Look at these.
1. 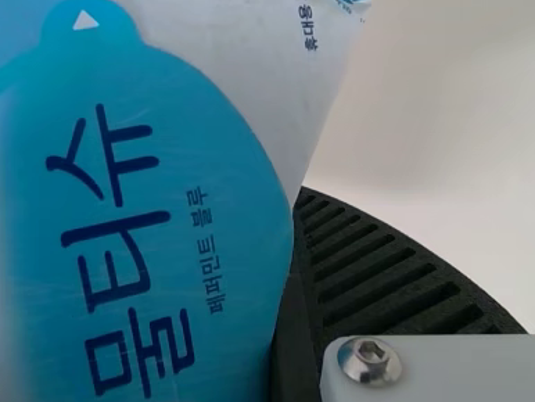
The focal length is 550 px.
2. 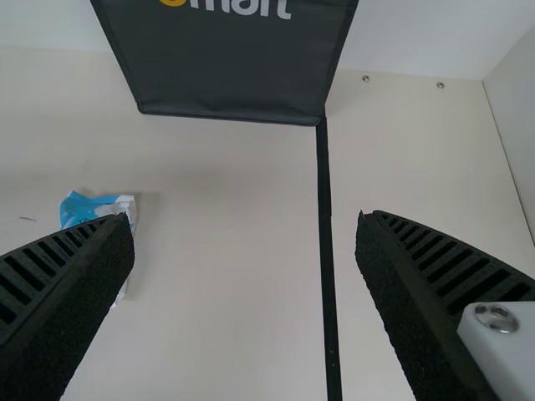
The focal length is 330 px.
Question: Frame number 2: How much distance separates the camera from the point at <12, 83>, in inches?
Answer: 21.0

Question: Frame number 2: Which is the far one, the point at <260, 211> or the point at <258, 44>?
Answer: point at <260, 211>

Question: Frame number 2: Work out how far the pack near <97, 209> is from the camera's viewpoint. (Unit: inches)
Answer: 16.0

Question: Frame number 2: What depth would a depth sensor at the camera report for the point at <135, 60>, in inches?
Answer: 17.0

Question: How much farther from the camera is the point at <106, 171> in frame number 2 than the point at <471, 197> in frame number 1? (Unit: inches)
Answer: 11.1

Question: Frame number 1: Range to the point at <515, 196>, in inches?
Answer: 7.8

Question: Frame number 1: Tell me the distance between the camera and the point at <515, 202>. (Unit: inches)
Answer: 7.8

